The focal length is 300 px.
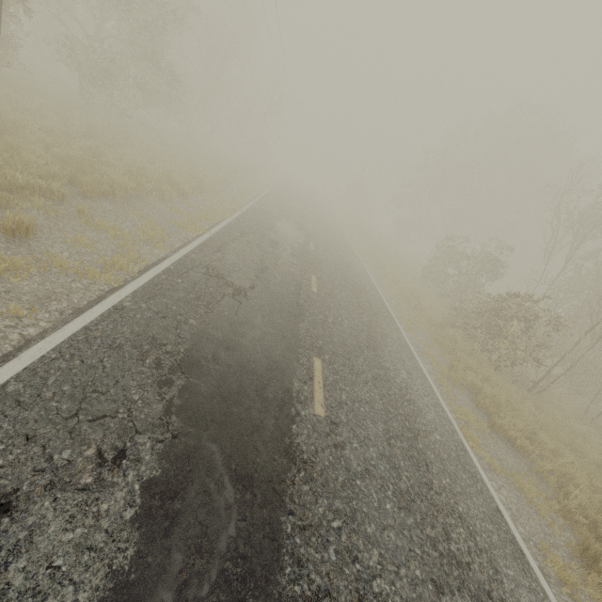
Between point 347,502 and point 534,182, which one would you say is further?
point 534,182

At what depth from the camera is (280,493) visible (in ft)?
10.8

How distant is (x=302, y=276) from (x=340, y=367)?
14.4 ft

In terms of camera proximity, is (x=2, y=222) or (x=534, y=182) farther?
(x=534, y=182)

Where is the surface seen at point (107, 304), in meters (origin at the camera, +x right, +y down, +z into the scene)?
(-2.97, 0.05, 4.62)

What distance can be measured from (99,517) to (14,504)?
60 centimetres

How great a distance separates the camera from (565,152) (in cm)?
2959

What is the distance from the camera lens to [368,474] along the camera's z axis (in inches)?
163

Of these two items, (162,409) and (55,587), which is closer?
(55,587)

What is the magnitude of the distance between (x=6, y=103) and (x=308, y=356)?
521 inches

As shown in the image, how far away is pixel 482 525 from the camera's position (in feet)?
14.7

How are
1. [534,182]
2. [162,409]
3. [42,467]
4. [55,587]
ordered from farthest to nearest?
1. [534,182]
2. [162,409]
3. [42,467]
4. [55,587]

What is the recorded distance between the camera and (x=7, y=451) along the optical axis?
2.53 metres

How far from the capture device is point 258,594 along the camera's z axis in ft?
8.11

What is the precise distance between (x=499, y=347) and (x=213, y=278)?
10.7 metres

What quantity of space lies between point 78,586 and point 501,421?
351 inches

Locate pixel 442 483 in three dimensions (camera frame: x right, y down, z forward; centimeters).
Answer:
(226, 291, 480)

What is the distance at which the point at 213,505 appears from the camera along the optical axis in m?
2.87

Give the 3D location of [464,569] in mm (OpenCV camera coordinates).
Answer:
(1983, 3264, 3658)

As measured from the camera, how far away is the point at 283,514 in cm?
312

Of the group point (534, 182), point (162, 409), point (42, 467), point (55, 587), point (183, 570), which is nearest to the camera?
point (55, 587)

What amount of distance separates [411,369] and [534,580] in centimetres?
444
